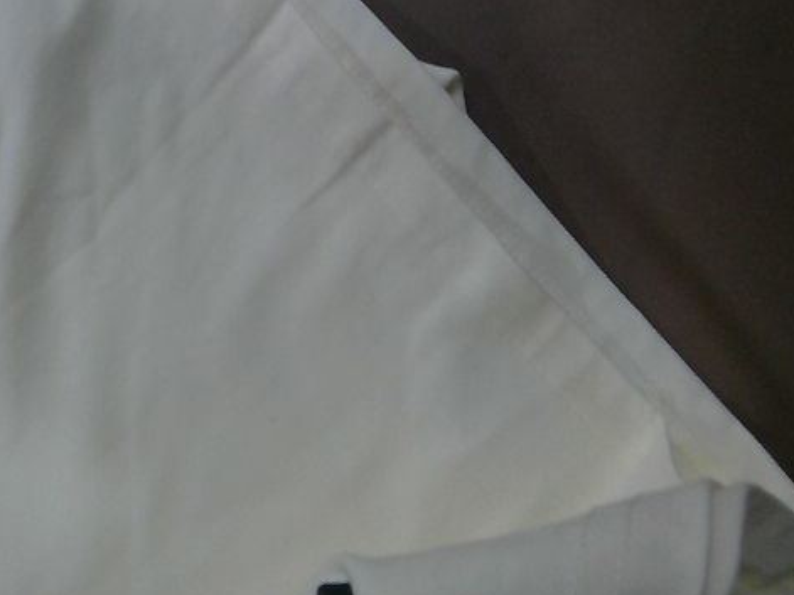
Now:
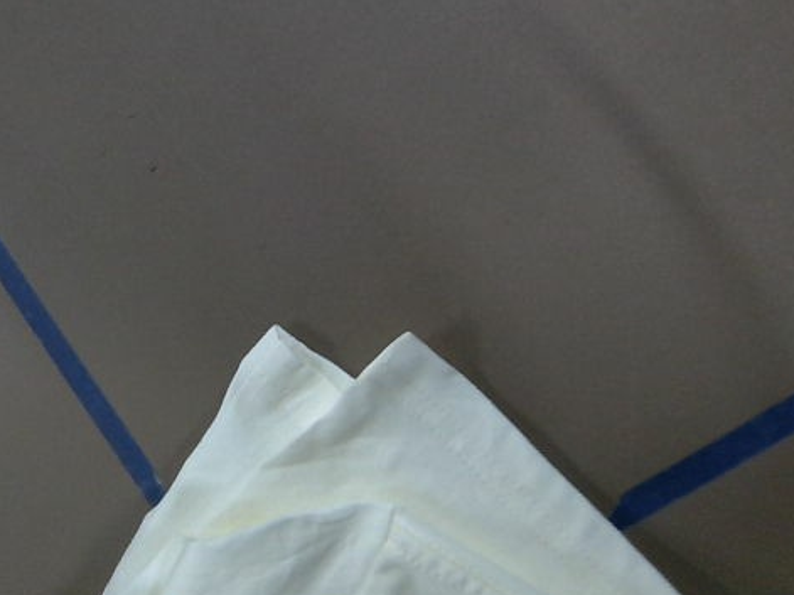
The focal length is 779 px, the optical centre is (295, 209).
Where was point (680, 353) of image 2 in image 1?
out of view
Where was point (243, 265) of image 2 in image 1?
out of view
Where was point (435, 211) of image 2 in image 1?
out of view
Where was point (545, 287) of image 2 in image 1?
out of view
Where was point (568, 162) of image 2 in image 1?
out of view
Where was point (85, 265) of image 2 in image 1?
out of view
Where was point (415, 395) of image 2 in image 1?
out of view
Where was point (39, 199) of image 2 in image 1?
out of view
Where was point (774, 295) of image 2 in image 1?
out of view
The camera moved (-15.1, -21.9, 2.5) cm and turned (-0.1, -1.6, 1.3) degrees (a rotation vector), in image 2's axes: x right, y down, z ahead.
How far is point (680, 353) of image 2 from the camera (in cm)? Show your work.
Match in image 1: out of view, so can't triangulate
Estimated depth: about 24.1 cm
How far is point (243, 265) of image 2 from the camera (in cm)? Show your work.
Match in image 1: out of view, so can't triangulate
Estimated depth: about 28.0 cm
